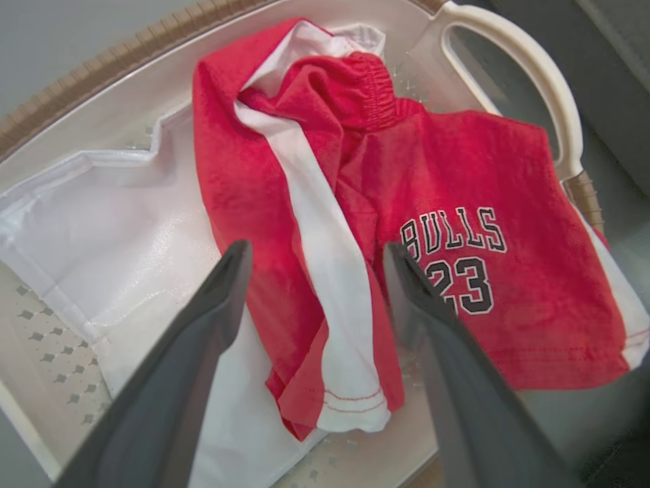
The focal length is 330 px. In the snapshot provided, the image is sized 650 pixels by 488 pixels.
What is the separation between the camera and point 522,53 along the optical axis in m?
0.160

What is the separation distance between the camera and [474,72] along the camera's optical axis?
0.187 metres

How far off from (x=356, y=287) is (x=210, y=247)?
0.397 ft

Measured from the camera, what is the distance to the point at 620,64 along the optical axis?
251 mm

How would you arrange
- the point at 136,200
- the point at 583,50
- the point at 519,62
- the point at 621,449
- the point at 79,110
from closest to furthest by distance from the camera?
the point at 79,110
the point at 519,62
the point at 136,200
the point at 583,50
the point at 621,449

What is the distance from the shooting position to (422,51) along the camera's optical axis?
0.195 meters

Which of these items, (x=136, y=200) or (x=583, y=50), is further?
(x=583, y=50)

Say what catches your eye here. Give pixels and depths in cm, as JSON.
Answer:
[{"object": "red clothing", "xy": [484, 285], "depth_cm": 18.3}, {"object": "basket", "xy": [61, 102], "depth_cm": 13.3}]

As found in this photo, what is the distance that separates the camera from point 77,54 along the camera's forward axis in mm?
271

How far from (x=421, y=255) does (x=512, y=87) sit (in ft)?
0.340

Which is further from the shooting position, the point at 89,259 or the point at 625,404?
the point at 625,404

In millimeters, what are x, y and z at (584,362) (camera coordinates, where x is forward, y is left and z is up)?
(152, -118, -54)

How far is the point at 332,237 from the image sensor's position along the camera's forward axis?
0.164 metres

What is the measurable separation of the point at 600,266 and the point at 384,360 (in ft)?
0.355

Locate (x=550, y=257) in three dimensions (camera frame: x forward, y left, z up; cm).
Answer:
(16.7, -11.3, -0.6)

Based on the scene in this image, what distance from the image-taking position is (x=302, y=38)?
169 mm

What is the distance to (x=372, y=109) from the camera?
0.591ft

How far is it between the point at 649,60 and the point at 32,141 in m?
0.395
